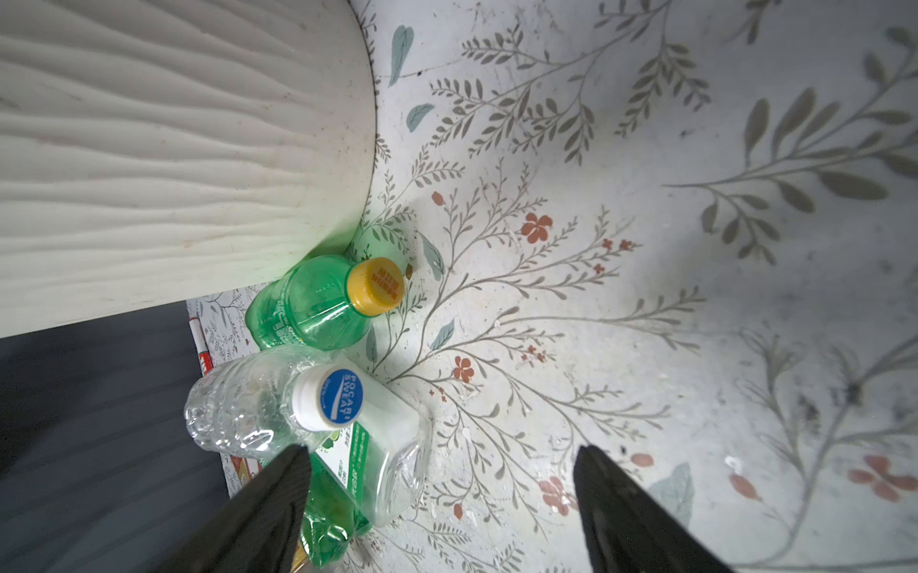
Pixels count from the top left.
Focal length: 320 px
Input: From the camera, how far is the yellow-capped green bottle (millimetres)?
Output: About 199 millimetres.
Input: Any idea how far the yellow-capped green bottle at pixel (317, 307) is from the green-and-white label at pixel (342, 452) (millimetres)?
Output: About 98 millimetres.
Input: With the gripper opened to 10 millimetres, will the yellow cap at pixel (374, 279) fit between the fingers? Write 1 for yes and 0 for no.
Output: 0
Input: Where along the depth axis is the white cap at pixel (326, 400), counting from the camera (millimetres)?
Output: About 155 millimetres.
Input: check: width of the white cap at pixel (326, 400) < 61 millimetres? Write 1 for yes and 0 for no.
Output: 1
